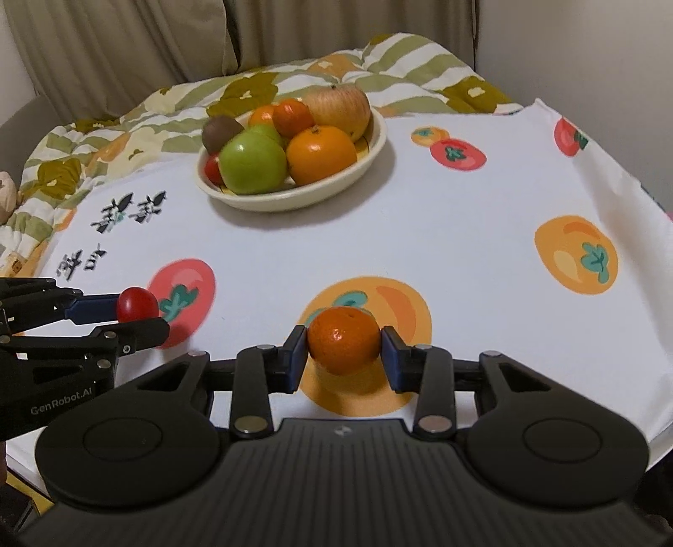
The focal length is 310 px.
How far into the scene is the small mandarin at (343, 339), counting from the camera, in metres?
Estimated at 0.131 metres.

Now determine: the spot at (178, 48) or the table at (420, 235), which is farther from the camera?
The spot at (178, 48) is deeper.

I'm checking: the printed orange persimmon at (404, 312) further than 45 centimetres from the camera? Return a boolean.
false

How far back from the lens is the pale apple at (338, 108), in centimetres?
27.2 centimetres from the camera.

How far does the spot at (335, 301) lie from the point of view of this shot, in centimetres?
Around 21.2 centimetres.

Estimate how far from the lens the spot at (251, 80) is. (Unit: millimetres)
It's 888 millimetres away.

